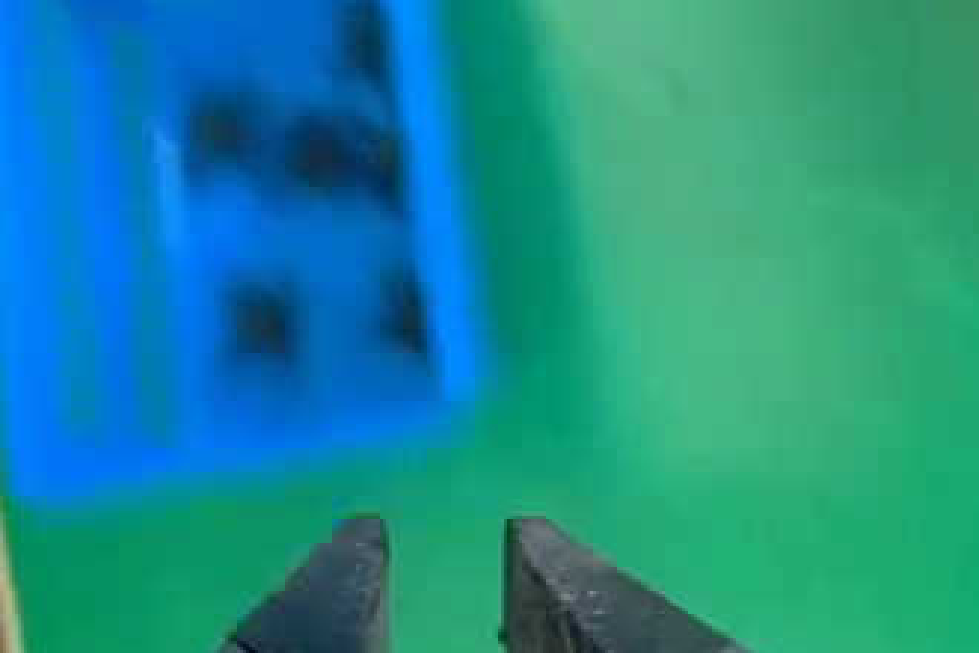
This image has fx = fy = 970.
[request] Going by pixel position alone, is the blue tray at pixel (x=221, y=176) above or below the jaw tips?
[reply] above
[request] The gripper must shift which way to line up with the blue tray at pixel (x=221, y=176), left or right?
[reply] left
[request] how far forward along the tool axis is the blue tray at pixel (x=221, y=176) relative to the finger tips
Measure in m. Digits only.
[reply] 0.171
